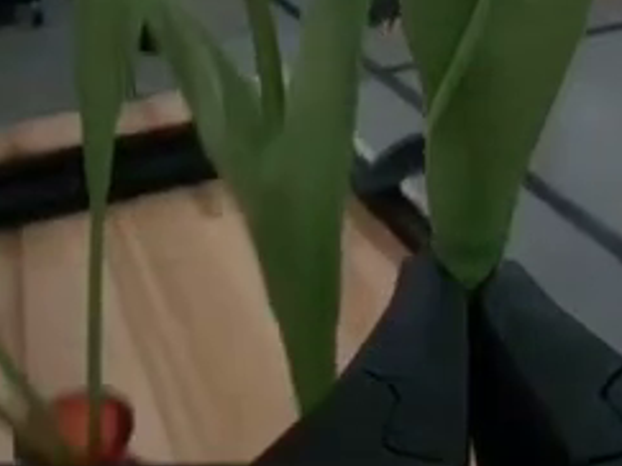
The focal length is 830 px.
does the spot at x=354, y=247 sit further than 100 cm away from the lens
no
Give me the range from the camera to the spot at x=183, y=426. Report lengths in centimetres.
approx. 42.6 cm
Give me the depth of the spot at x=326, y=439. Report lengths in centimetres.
approx. 6.3 cm
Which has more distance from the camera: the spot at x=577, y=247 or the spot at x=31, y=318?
the spot at x=577, y=247
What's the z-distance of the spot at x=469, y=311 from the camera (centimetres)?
approx. 8.9 cm
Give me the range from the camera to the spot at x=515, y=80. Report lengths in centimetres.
approx. 9.2 cm
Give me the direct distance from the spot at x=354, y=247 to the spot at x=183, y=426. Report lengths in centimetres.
approx. 17.5 cm
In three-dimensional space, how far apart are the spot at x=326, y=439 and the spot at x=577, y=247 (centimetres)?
approx. 202.7 cm
